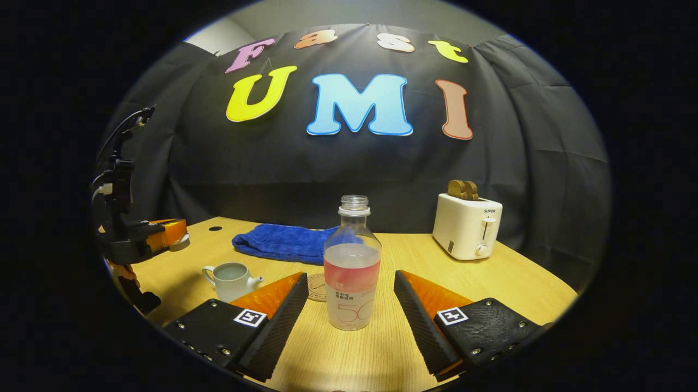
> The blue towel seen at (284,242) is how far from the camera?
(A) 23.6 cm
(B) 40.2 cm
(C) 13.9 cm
B
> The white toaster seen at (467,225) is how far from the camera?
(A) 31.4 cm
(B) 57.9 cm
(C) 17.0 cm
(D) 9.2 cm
A
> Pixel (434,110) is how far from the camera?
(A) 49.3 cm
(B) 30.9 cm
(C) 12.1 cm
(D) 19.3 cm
A
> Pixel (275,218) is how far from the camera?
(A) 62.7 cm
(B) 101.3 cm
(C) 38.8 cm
A
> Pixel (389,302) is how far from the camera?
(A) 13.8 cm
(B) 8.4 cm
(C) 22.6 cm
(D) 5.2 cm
C
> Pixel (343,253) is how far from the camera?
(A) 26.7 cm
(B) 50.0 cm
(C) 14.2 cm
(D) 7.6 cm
C
